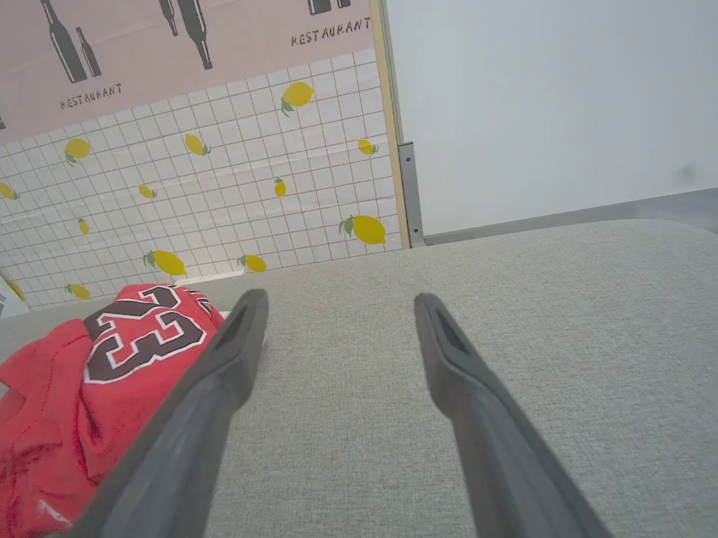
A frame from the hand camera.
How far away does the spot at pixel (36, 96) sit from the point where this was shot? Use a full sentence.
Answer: In this image, the depth of the spot at pixel (36, 96) is roughly 0.817 meters.
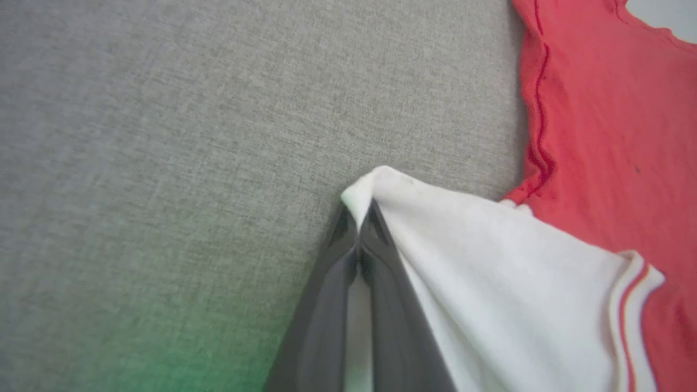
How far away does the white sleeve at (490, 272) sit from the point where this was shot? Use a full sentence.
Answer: In this image, the depth of the white sleeve at (490, 272) is roughly 0.098 meters.
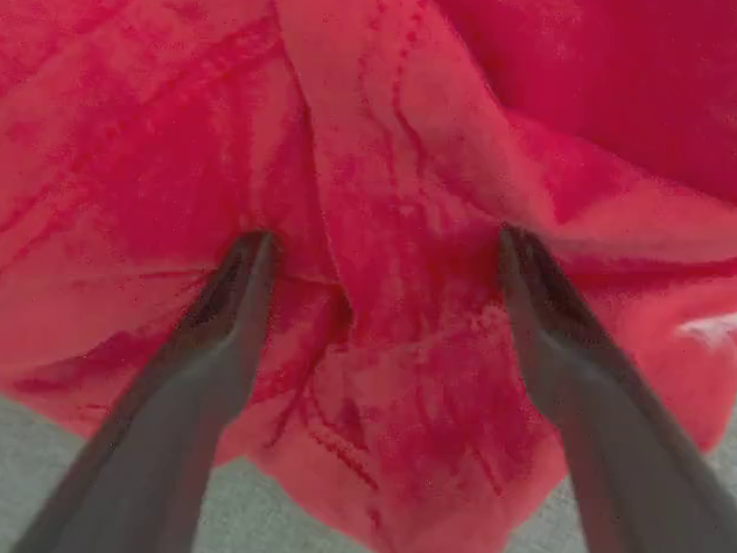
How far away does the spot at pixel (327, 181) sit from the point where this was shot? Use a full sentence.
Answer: In this image, the depth of the spot at pixel (327, 181) is roughly 0.102 meters.
